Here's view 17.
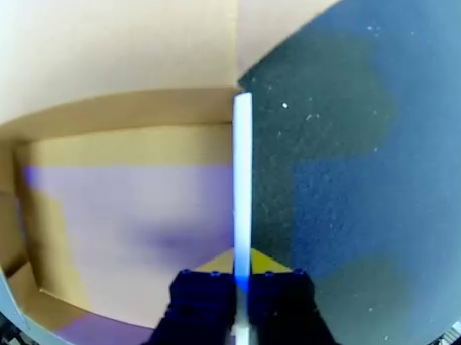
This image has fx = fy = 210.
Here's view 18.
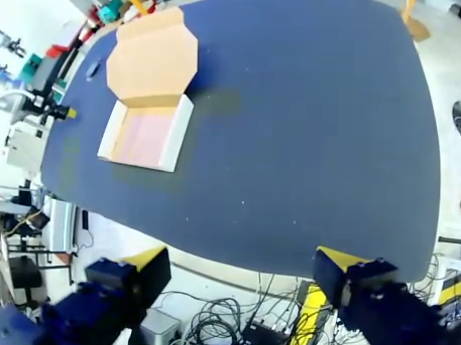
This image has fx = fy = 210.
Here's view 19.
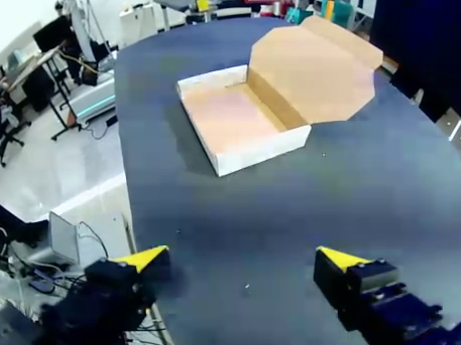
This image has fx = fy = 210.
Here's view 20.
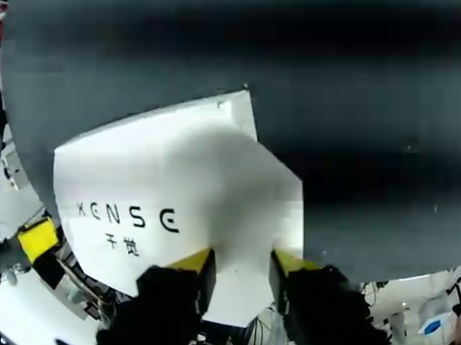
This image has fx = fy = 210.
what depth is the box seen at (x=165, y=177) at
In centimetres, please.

12.2 centimetres

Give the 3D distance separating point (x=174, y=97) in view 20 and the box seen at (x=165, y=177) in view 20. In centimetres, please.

5.9 centimetres

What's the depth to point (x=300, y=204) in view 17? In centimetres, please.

10.8 centimetres

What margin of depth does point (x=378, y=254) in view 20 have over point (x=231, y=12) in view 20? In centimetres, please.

4.4 centimetres

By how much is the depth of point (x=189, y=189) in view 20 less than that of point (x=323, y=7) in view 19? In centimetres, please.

173.3 centimetres

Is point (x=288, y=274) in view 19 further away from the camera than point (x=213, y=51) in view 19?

No

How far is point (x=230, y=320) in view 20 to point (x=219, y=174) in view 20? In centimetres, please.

12.9 centimetres

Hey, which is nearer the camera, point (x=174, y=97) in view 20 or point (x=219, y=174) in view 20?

Point (x=219, y=174) in view 20

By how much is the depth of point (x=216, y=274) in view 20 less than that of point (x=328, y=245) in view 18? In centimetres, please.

14.4 centimetres

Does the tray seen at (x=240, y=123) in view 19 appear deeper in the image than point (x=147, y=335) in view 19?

No

